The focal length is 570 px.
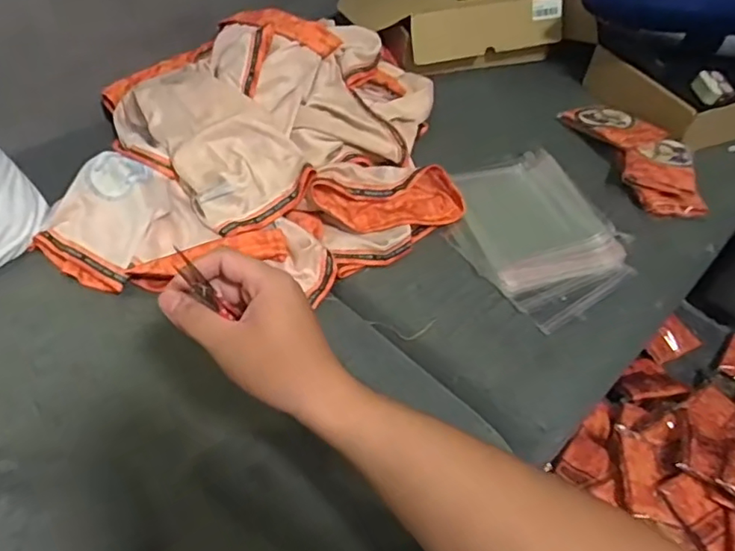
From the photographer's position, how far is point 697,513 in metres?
0.73

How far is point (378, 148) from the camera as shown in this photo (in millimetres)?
713

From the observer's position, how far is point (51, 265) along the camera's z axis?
61.1 cm

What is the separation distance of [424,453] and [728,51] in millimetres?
839

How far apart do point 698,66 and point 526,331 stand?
0.59m

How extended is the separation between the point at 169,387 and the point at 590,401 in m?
0.41

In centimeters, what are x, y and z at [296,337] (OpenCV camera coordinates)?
(-4.4, 3.9, 35.9)

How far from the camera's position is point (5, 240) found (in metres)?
0.59

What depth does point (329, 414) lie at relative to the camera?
355mm

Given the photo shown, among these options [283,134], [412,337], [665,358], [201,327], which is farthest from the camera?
[665,358]

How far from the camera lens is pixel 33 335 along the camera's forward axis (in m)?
0.58

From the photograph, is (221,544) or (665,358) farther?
(665,358)

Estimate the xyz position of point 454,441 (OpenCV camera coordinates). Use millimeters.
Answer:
(54, 103, 355)

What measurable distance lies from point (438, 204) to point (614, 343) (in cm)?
25.8

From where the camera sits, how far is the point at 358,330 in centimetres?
60.1

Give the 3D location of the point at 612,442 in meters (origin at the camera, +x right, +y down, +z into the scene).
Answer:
(0.363, 0.248, 0.852)

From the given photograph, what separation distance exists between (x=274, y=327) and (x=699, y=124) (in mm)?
897

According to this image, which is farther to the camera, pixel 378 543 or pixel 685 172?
pixel 685 172

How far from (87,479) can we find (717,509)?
739mm

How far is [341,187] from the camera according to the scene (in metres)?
0.67

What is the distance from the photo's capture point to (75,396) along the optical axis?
508 mm

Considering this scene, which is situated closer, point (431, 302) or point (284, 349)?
point (284, 349)

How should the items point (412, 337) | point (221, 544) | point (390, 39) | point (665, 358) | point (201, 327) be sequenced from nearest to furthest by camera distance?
point (201, 327), point (221, 544), point (412, 337), point (390, 39), point (665, 358)
